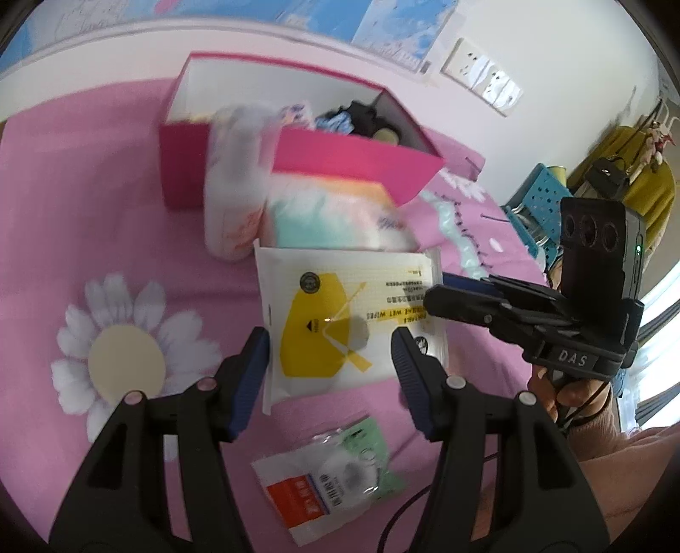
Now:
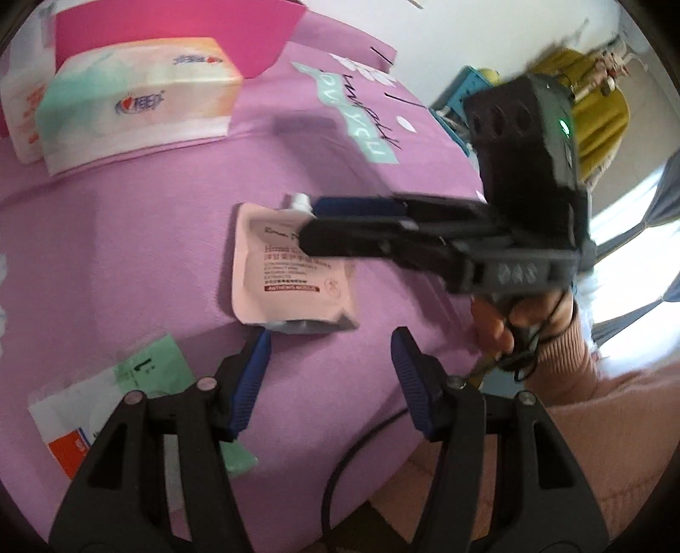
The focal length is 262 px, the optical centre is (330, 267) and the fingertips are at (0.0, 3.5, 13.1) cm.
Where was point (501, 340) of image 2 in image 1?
[550, 413]
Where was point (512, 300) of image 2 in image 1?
[565, 381]
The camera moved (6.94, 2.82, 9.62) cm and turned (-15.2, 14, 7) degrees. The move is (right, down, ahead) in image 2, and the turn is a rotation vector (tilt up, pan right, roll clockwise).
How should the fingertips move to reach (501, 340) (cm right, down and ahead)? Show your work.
Same point in image 1: (550, 413)
Lens distortion: too large to triangulate
Estimated depth ≈ 15.4 cm
Right of the camera ≈ 12.4 cm
Down from the camera ≈ 5.3 cm
Offset = (right, down, depth) − fingertips = (12.4, 5.3, 15.4) − (0.0, 3.5, 13.1) = (12.4, 1.8, 2.3) cm
If I closed now, would that point be between the fingertips? no
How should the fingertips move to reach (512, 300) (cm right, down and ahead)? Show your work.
Same point in image 1: (565, 381)
Lens distortion: too large to triangulate
Estimated depth ≈ 14.1 cm
Right of the camera ≈ 12.1 cm
Down from the camera ≈ 2.2 cm
Offset = (right, down, depth) − fingertips = (12.1, 2.2, 14.1) − (0.0, 3.5, 13.1) = (12.1, -1.3, 1.0) cm
If I closed now, would that point be between the fingertips? no
